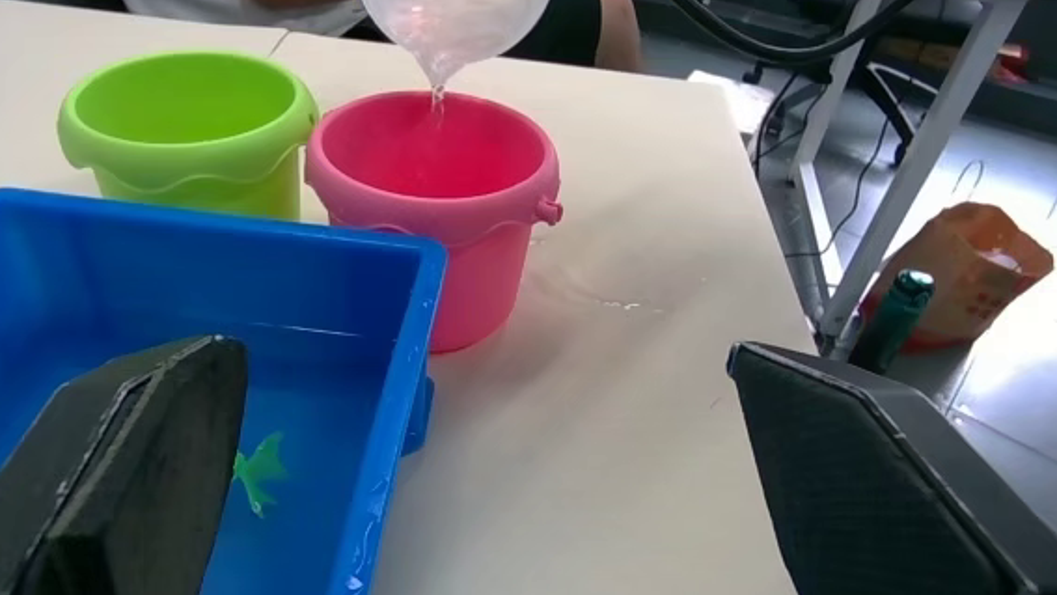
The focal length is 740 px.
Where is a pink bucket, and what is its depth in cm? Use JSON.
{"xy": [465, 178], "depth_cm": 38.4}
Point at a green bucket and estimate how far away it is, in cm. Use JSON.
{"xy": [166, 146], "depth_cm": 31.0}
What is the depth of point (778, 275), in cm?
44.2
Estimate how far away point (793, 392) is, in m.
0.082
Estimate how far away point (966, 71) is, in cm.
116.9
